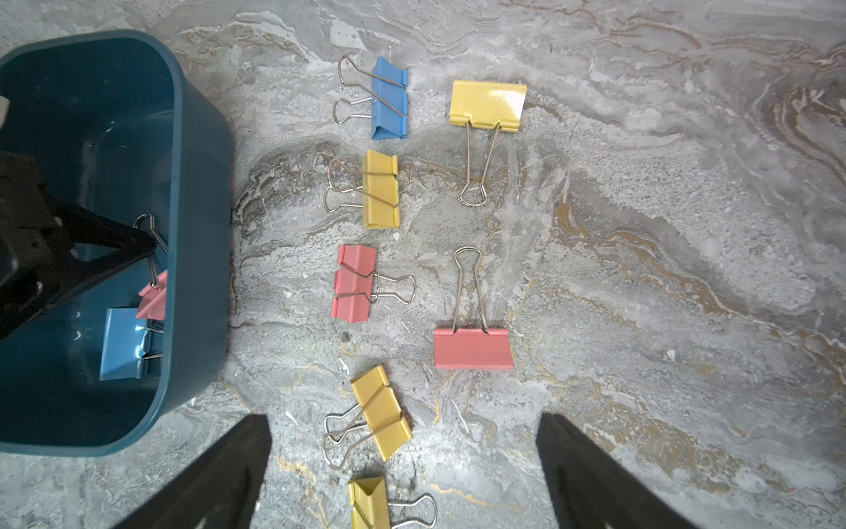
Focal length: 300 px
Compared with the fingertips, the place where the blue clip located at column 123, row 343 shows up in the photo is higher.
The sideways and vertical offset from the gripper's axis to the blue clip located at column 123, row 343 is 9 in to the left and 3 in down.
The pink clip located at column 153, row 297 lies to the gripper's left.
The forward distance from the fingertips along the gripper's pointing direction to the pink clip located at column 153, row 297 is 5 in.
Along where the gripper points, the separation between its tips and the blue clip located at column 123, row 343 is 4 in.
